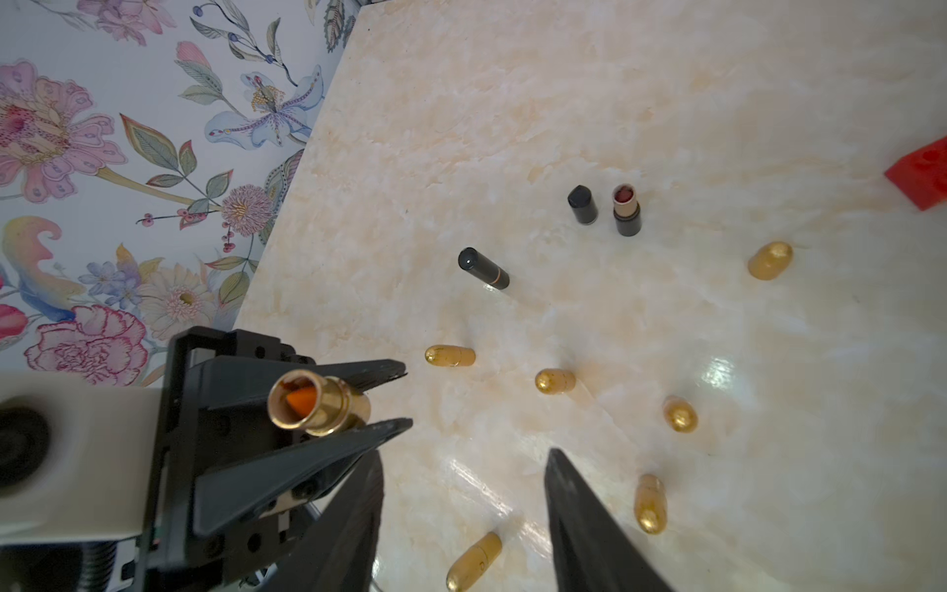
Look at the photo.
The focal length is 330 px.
The actual distance between the black tube at (482, 268) and the gold lipstick at (318, 405) is close to 194 mm.
The estimate for the length of the gold lipstick is 38 mm.
A grasp on the gold lipstick requires a jaw opening of about 22 mm.
Along the camera's viewing axis, the gold lipstick is 113 mm out.
